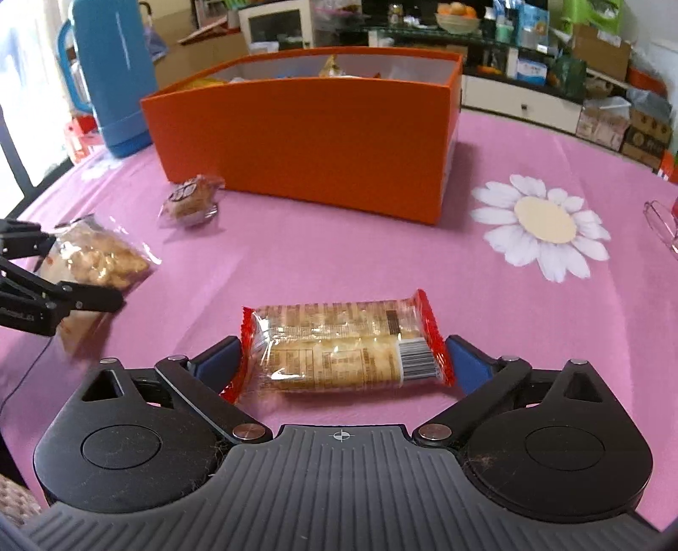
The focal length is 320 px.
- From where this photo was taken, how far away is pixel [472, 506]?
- 3.7 cm
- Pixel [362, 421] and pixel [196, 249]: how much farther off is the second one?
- 9.3 cm
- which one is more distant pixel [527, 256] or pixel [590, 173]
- pixel [590, 173]
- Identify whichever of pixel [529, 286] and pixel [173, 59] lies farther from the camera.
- pixel [173, 59]
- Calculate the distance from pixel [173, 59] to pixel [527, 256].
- 158.7 cm
